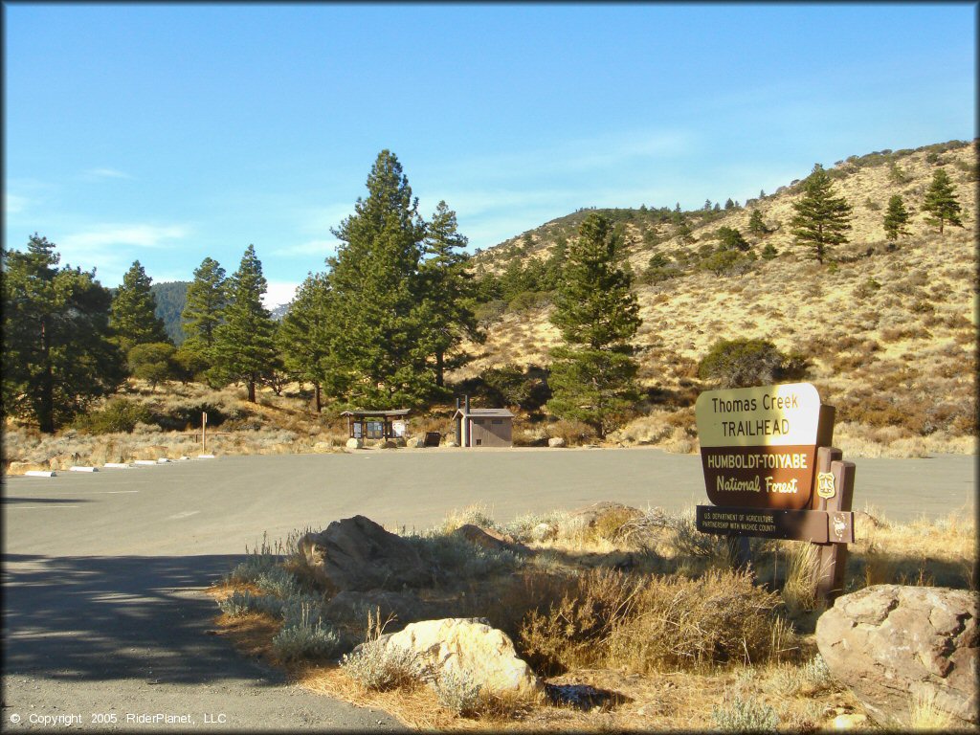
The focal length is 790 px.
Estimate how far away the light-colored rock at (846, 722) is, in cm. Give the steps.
Opposite edges: (830, 722), (867, 722)
Physical span ≈ 24.3 cm
Apparent span = 867 - 830 = 37 px
Distance from the camera = focal length · physical span / apparent span = 790 · 24.3 / 37 = 518.8 cm
